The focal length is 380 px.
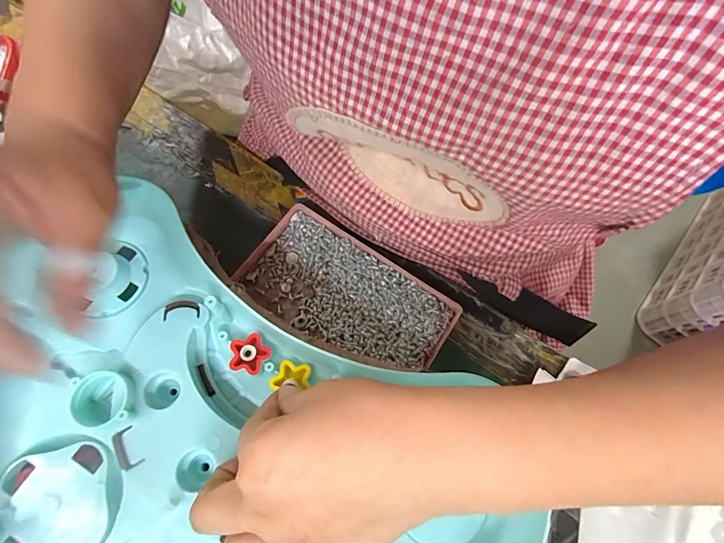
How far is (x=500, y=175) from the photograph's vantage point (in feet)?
0.518

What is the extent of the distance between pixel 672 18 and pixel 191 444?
0.275m

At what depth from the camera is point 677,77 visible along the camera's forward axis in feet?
0.377

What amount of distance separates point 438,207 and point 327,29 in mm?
119

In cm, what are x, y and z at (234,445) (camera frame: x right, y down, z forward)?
(-7.3, 9.9, 21.5)

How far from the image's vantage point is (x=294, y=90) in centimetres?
18.0

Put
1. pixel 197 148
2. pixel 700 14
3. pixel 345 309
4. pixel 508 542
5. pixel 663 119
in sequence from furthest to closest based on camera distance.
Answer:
pixel 197 148 → pixel 345 309 → pixel 508 542 → pixel 663 119 → pixel 700 14

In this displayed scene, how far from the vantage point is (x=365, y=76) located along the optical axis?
15.1 cm

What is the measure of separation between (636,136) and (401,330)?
190 mm

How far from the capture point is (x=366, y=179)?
0.814ft

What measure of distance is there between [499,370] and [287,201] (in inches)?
8.86

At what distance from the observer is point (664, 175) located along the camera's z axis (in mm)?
140

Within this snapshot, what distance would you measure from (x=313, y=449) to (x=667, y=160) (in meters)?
0.172

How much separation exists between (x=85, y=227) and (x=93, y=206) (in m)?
0.011

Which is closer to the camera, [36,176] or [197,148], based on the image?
[36,176]

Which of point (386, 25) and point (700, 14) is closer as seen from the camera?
point (700, 14)

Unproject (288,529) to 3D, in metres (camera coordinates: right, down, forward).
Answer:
(-0.030, 0.106, 0.156)

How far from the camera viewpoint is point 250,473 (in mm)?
158

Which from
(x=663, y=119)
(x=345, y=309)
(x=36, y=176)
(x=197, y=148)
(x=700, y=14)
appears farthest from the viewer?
(x=197, y=148)

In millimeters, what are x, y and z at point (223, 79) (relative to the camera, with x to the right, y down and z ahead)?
(-329, -457, 901)

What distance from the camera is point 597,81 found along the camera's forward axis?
0.121 m

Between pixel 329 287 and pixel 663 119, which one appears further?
pixel 329 287

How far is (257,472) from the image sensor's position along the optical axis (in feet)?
0.513
